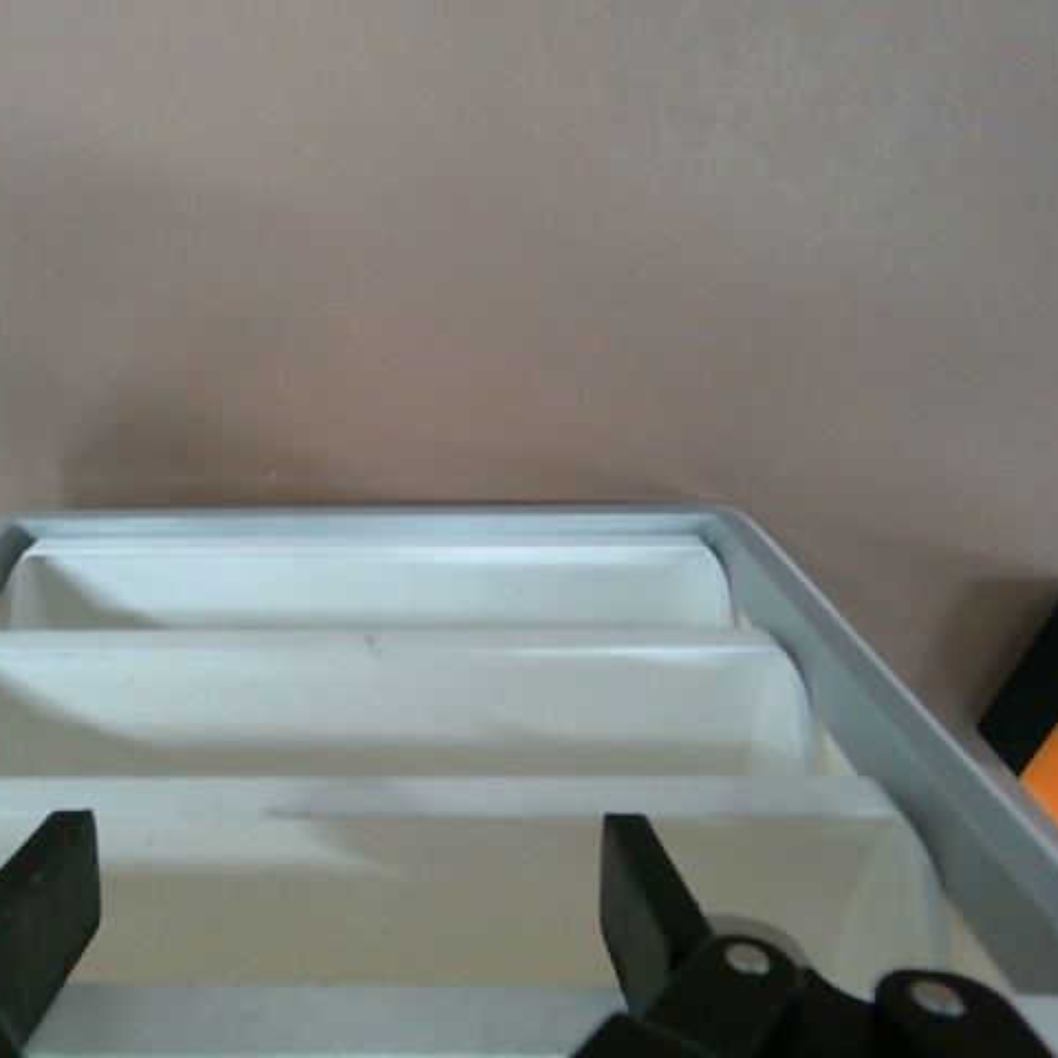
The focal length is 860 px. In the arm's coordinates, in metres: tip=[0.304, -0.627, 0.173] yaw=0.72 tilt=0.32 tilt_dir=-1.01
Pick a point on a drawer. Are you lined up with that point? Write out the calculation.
Drawer: pixel (353, 871)
Going straight down, the gripper lands at: (352, 861)
Gap right in the picture: about -0.003 m
Gap up in the picture: about -0.023 m
Picture right, in the arm's axes = (cos(yaw), sin(yaw)) = (cos(0.72), sin(0.72)) = (0.752, 0.659)
Picture up, in the arm's axes = (-sin(yaw), cos(yaw)) = (-0.659, 0.752)
Move = gap right * picture right + gap up * picture up = -0.003 * (0.752, 0.659) + (-0.023) * (-0.659, 0.752) = (0.013, -0.019) m
Goal = tip + move = (0.304, -0.627) + (0.013, -0.019) = (0.317, -0.646) m
Length of the move = sqrt(0.013^2 + (-0.019)^2) = 0.023 m
Lined up (within 0.02 m)? 0.023 >= 0.02, so no
